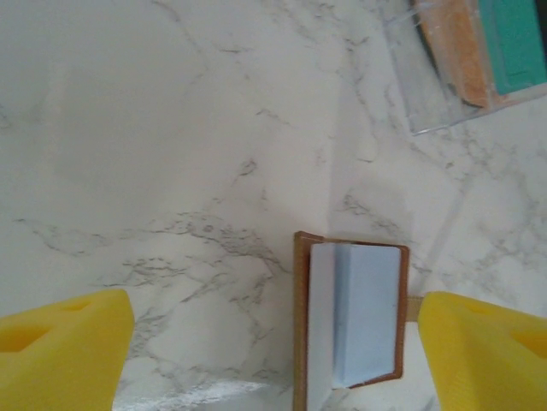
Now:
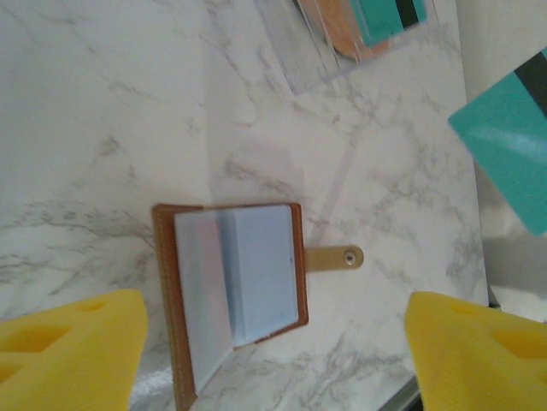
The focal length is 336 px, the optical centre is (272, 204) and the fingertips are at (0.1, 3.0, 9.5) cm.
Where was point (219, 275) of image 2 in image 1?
[330, 310]
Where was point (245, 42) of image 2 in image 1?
[375, 80]
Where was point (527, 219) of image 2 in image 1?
out of view
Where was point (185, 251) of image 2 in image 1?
[315, 282]
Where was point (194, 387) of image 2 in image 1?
out of view
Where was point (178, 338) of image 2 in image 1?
[302, 365]
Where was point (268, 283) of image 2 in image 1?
[371, 327]
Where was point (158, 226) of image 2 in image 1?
[298, 253]
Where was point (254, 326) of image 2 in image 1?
[352, 370]
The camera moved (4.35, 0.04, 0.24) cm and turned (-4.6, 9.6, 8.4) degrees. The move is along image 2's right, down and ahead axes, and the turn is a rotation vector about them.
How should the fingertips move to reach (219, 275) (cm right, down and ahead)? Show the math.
Same point in image 1: (330, 310)
Lens distortion: small
Corrected for the turn = (330, 310) rotated by (4.6, -9.6, -8.4) degrees = (285, 274)
Disparity in x = 285 − 219 = 66 px
Pixels from centre = 285 − 272 = 13 px
Depth = (focal length × move right − pixels from centre × move ahead) / disparity = (336 × 4.35 − 13 × 0.24) / 66 = (1461.6 − 3.12) / 66 = 1458.48 / 66 = 22.1 cm
Right of the camera = (x − centre x) × depth / focal length = (219 − 272) × 22.1 / 336 = -3.5 cm
Down from the camera = (y − centre y) × depth / focal length = (275 − 204) × 22.1 / 336 = 4.7 cm
Offset = (right, down, depth) − fingertips = (-3.5, 4.7, 22.1) − (0.1, 3.0, 9.5) = (-3.6, 1.7, 12.6) cm
Between the fingers? no
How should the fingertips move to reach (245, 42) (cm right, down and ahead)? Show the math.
Same point in image 1: (375, 80)
Lens distortion: small
Corrected for the turn = (375, 80) rotated by (4.6, -9.6, -8.4) degrees = (298, 43)
Disparity in x = 298 − 245 = 53 px
Pixels from centre = 298 − 272 = 26 px
Depth = (focal length × move right − pixels from centre × move ahead) / disparity = (336 × 4.35 − 26 × 0.24) / 53 = (1461.6 − 6.24) / 53 = 1455.36 / 53 = 27.5 cm
Right of the camera = (x − centre x) × depth / focal length = (245 − 272) × 27.5 / 336 = -2.2 cm
Down from the camera = (y − centre y) × depth / focal length = (42 − 204) × 27.5 / 336 = -13.3 cm
Offset = (right, down, depth) − fingertips = (-2.2, -13.3, 27.5) − (0.1, 3.0, 9.5) = (-2.3, -16.3, 18.0) cm
Between the fingers? no
